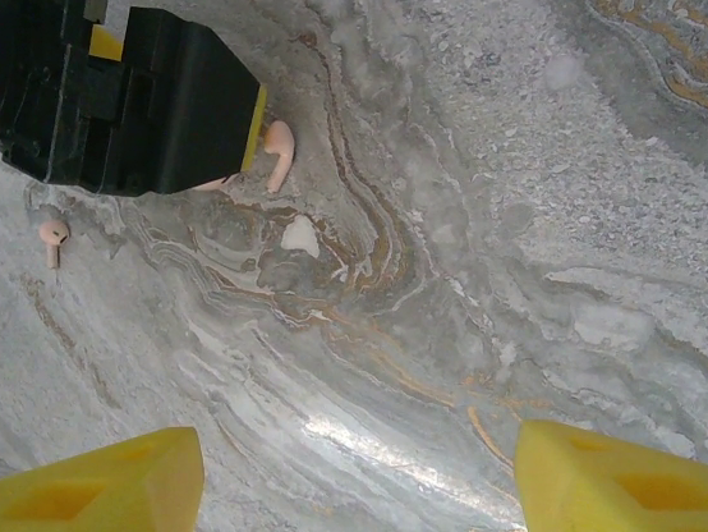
From where the camera stands, is pixel (50, 12) or pixel (398, 42) closer?
Answer:
That's pixel (50, 12).
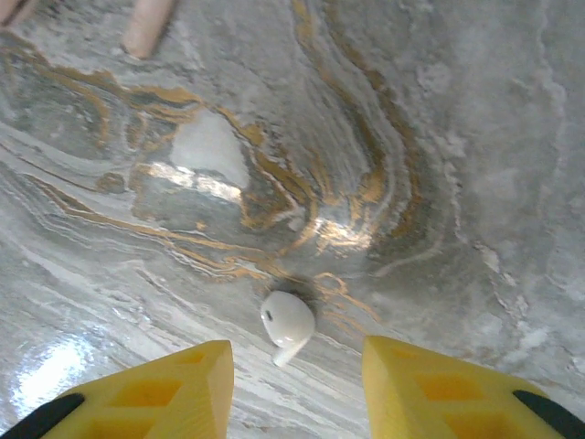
From where the camera stands, is pixel (536, 195) or pixel (404, 294) closer?
Answer:
That's pixel (536, 195).
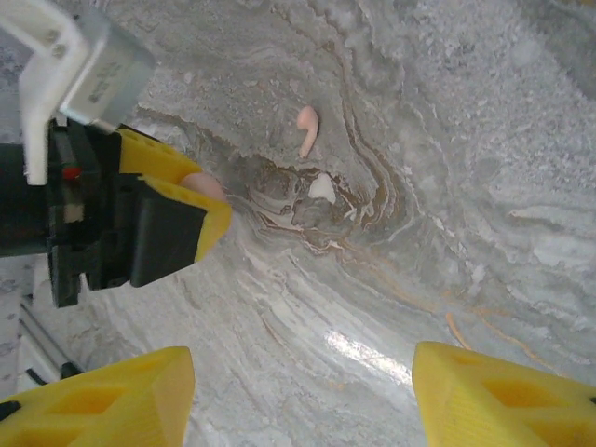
From where the camera stands, is pixel (238, 44) or pixel (394, 134) closer?
Answer:
That's pixel (394, 134).
